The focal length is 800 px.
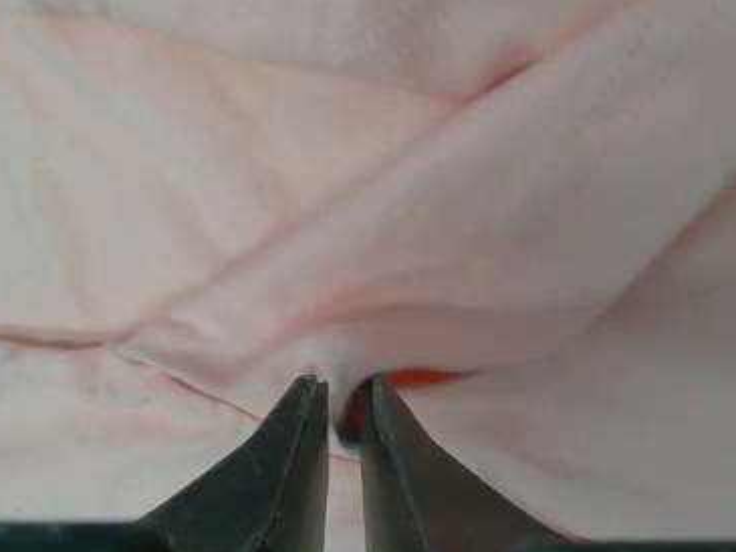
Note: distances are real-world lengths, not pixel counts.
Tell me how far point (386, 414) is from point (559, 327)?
0.181 feet

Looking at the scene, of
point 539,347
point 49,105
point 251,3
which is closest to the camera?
point 251,3

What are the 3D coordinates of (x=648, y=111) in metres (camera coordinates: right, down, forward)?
(0.052, -0.030, 0.148)

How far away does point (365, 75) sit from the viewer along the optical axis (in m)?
0.157

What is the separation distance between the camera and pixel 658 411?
170mm

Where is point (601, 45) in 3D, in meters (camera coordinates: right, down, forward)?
(0.043, -0.042, 0.146)

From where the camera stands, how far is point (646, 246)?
15.6 cm

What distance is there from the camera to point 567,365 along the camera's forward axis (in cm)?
17.4

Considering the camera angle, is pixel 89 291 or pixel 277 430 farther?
pixel 89 291

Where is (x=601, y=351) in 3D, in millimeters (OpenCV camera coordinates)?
(50, 16, 170)

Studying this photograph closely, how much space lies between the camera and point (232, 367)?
0.675 ft

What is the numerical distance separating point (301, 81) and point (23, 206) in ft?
0.314

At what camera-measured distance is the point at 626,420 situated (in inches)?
6.82

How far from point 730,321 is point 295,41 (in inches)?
3.99

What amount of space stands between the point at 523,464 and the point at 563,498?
0.48 inches

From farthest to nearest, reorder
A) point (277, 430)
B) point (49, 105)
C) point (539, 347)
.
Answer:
1. point (49, 105)
2. point (539, 347)
3. point (277, 430)

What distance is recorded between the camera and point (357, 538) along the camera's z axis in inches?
8.44

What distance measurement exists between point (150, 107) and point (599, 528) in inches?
5.77

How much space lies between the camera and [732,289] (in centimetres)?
15.6

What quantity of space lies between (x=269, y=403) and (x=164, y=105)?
0.097 meters

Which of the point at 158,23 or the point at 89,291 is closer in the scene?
the point at 158,23

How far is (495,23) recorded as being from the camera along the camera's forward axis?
0.145m

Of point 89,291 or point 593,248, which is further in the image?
point 89,291
